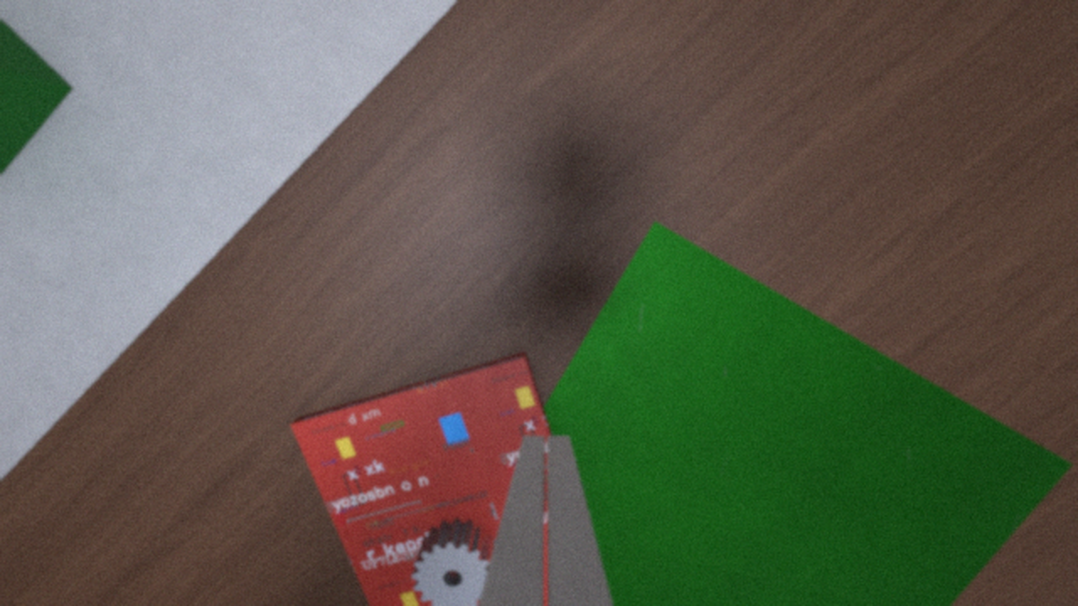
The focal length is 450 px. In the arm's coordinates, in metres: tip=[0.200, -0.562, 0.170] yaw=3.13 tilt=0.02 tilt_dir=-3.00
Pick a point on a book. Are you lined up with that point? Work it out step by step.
Book: at (421, 465)
Spot straight below the gripper: (542, 315)
Offset right in the picture ≈ -0.073 m
Offset up in the picture ≈ -0.093 m
Picture right, in the arm's axes = (cos(yaw), sin(yaw)) = (cos(3.13), sin(3.13)) = (-1.000, 0.012)
Picture up, in the arm's axes = (-sin(yaw), cos(yaw)) = (-0.012, -1.000)
Move = offset right * picture right + offset up * picture up = -0.073 * (-1.000, 0.012) + (-0.093) * (-0.012, -1.000) = (0.074, 0.092) m
Target = tip + move = (0.200, -0.562) + (0.074, 0.092) = (0.274, -0.470) m
Distance to move = sqrt(0.074^2 + 0.092^2) = 0.118 m
Lined up (within 0.02 m)? 0.118 >= 0.02, so no
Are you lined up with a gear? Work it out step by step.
Gear: at (453, 554)
Spot straight below the gripper: (542, 315)
Offset right in the picture ≈ -0.050 m
Offset up in the picture ≈ -0.137 m
Picture right, in the arm's axes = (cos(yaw), sin(yaw)) = (cos(3.13), sin(3.13)) = (-1.000, 0.012)
Picture up, in the arm's axes = (-sin(yaw), cos(yaw)) = (-0.012, -1.000)
Move = offset right * picture right + offset up * picture up = -0.050 * (-1.000, 0.012) + (-0.137) * (-0.012, -1.000) = (0.052, 0.136) m
Target = tip + move = (0.200, -0.562) + (0.052, 0.136) = (0.252, -0.426) m
Distance to move = sqrt(0.052^2 + 0.136^2) = 0.146 m
Lined up (within 0.02 m)? 0.146 >= 0.02, so no
